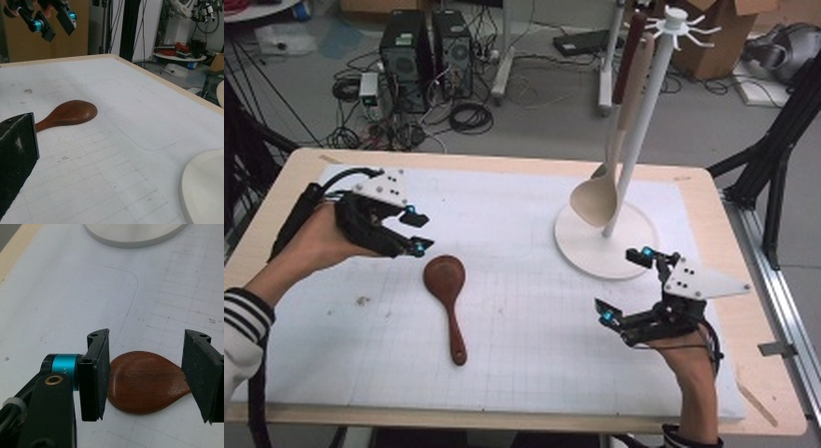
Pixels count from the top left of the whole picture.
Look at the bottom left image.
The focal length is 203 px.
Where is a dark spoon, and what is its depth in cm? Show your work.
Position in the image: (145, 381)
Opposite edges: (149, 353), (149, 412)
Size in pixels = 412 - 353 = 59 px
True size ~ 6.7 cm
Depth = focal length * true size / size in pixels = 203 * 6.7 / 59 = 23.1 cm
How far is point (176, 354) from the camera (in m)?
0.251
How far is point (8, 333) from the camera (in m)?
0.297
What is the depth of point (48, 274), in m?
0.335
